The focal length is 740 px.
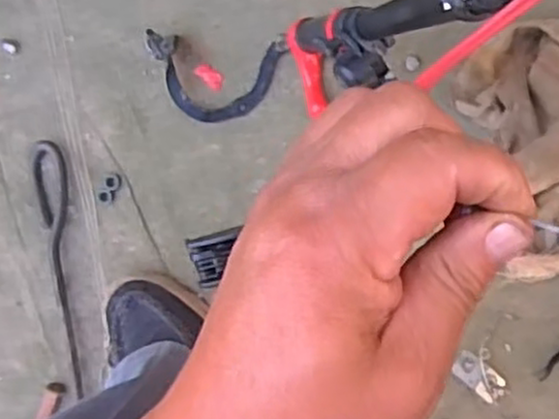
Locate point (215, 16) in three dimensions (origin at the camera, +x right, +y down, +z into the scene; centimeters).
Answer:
(-5.7, -17.7, 67.8)

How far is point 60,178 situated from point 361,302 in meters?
0.572

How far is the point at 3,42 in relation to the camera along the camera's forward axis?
707 millimetres

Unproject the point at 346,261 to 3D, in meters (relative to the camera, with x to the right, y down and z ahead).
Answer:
(0.018, 0.014, 0.197)

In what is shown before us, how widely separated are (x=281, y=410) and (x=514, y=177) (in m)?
0.093

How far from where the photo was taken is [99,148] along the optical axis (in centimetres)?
71.8

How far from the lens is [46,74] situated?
709mm

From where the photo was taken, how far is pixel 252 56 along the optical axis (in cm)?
67.3

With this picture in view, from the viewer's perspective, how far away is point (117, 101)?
70.0 cm

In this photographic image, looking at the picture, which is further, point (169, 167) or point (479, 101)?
point (169, 167)

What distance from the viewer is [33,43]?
70.8 cm

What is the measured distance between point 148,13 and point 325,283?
538 millimetres

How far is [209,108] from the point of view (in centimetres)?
68.2

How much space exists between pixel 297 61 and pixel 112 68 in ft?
0.572

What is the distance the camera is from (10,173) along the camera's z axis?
2.406 feet

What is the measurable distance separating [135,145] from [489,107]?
1.077 feet

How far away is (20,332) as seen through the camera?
0.752 m

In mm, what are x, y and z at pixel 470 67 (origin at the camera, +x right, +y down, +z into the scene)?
(171, -127, 640)

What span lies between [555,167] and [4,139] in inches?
19.99
